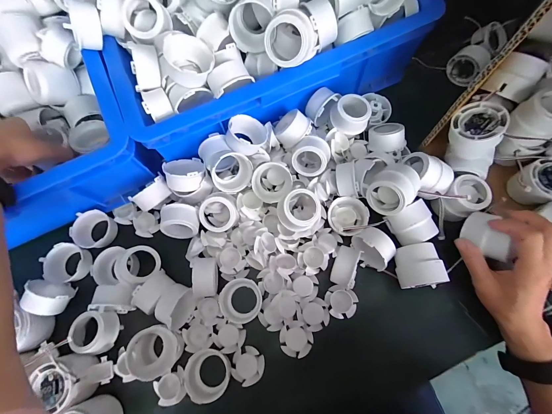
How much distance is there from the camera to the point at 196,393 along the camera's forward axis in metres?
0.309

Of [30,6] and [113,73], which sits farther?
[30,6]

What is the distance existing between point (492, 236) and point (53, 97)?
61.2 centimetres

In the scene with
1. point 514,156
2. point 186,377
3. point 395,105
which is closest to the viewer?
point 186,377

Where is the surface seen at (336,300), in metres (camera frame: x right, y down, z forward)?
(0.080, 0.123, 0.347)

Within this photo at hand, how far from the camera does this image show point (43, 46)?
354 mm

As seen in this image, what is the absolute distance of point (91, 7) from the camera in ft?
0.997

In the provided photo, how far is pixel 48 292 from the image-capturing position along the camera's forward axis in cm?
36.3

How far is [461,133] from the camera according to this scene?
31.2cm

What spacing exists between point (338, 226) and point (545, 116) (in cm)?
26.3

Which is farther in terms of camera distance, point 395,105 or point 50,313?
point 395,105

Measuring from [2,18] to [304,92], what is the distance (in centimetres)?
41.5

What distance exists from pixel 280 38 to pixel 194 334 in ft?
1.254

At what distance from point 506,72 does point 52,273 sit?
65.5cm

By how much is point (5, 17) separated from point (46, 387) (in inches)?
18.47

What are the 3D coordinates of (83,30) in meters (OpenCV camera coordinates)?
(-0.229, -0.210, 0.313)

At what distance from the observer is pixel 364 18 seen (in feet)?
1.052

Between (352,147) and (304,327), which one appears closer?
(304,327)

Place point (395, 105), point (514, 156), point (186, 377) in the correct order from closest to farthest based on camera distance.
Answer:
1. point (186, 377)
2. point (514, 156)
3. point (395, 105)

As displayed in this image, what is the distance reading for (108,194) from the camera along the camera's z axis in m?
0.381

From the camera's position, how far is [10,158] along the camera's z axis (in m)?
0.292

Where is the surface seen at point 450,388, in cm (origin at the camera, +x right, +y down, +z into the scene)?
(67.5, 70.4, 102.1)

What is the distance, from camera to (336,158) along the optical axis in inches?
14.86
